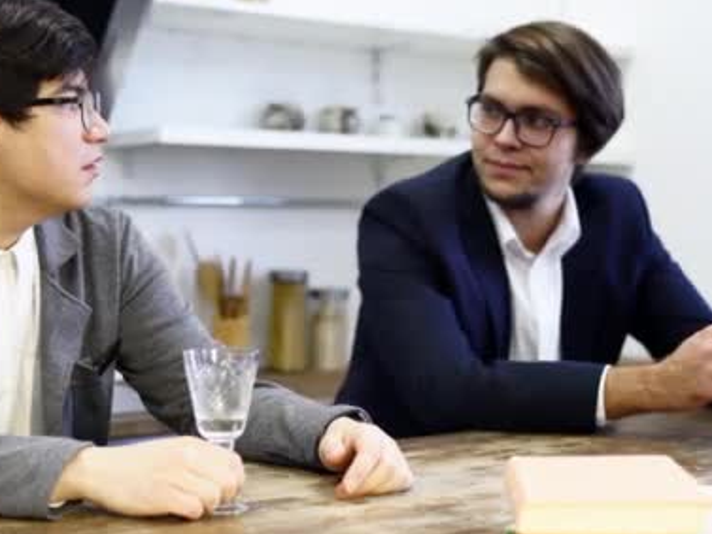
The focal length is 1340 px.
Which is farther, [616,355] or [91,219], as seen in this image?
[616,355]

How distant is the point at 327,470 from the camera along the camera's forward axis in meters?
1.63

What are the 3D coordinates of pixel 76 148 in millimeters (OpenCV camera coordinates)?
(-376, -160, 1799)

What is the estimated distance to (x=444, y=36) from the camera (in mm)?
3931

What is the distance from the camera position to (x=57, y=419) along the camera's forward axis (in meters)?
1.83

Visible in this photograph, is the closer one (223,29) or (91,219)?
(91,219)

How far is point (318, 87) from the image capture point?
3.98 meters

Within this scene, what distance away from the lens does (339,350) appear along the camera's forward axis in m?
3.83

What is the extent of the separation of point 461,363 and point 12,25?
828 millimetres

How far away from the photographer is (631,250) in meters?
2.52

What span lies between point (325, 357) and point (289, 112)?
70 cm

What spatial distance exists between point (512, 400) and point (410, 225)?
1.40 feet

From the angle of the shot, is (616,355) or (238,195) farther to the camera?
(238,195)

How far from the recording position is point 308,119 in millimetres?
3935

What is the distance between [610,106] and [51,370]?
1161mm

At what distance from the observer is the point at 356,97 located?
4.08m

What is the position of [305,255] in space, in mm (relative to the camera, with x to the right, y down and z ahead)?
(-152, -34, 3996)

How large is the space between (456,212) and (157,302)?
61 centimetres

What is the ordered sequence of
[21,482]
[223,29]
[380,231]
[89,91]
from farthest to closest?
[223,29] → [380,231] → [89,91] → [21,482]

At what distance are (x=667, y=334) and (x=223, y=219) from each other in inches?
64.0

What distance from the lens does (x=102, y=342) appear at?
193 centimetres

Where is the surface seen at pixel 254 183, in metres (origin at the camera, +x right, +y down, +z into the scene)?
(-0.29, -0.24, 3.87)

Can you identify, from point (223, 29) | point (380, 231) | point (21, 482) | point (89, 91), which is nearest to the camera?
point (21, 482)
